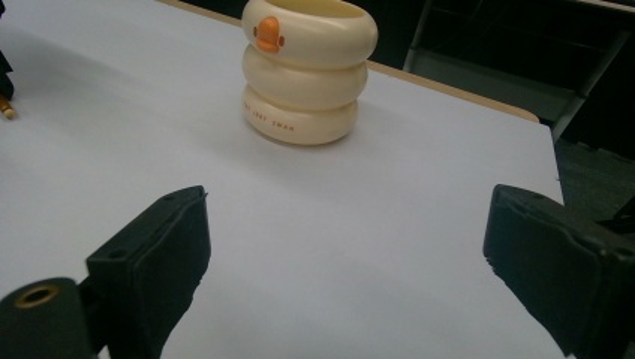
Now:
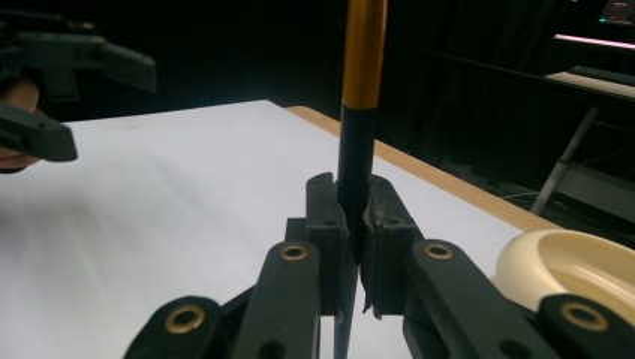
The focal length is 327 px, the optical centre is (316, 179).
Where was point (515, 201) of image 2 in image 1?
hidden
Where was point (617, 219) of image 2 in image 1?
hidden
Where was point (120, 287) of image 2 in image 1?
out of view
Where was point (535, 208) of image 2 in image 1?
hidden
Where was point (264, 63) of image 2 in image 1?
out of view
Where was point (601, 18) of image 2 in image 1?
out of view
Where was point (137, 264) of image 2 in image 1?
out of view
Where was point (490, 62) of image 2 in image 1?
out of view
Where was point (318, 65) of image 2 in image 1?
out of view
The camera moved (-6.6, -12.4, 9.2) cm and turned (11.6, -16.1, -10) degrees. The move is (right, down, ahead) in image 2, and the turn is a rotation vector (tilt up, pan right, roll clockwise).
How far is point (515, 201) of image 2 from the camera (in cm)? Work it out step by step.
Same point in image 1: hidden, so can't triangulate
Depth by eye ≈ 180.6 cm
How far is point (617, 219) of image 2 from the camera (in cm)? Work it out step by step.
Same point in image 1: hidden, so can't triangulate
Depth by eye ≈ 160.9 cm
